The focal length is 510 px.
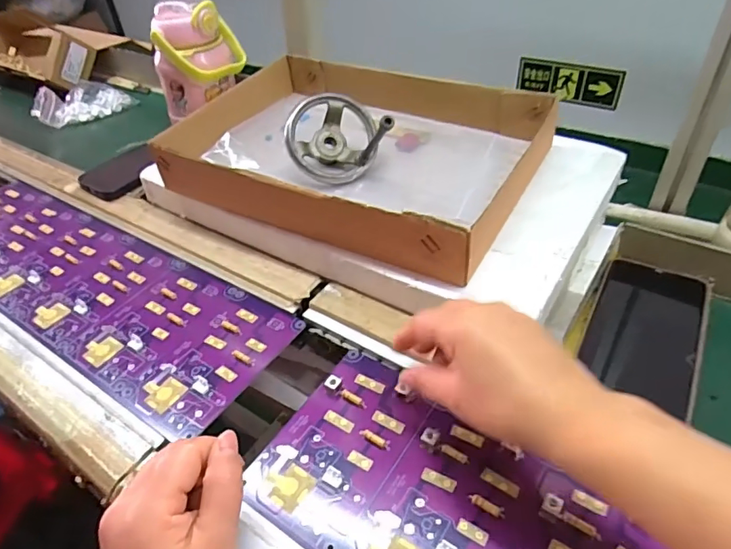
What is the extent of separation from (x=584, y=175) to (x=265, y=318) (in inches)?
13.43

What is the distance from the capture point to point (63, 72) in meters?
0.830

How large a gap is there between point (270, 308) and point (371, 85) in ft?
1.047

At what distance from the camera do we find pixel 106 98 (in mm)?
808

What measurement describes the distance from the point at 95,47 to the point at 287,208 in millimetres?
655

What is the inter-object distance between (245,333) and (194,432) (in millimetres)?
97

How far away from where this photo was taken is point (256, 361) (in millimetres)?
420

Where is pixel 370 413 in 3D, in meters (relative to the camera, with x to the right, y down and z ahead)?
(0.003, 0.102, 0.377)

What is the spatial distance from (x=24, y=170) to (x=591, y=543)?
2.457ft

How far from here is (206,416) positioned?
0.383 m

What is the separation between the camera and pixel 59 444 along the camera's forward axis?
0.362 metres

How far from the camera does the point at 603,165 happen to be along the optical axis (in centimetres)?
52.6

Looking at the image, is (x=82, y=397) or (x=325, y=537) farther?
(x=82, y=397)

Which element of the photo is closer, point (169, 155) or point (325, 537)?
point (325, 537)

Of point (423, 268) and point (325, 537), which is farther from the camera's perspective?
point (423, 268)

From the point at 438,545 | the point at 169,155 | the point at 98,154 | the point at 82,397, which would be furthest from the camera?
the point at 98,154

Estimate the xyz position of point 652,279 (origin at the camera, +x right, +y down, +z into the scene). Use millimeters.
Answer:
(245, 4, 450)

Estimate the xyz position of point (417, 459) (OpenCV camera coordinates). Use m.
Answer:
(0.035, 0.126, 0.350)

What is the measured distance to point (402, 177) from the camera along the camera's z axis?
53.1cm

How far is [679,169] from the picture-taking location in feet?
2.135

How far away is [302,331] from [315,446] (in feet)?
0.379

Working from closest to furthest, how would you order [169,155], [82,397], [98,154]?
[82,397] < [169,155] < [98,154]

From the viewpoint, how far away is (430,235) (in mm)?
391
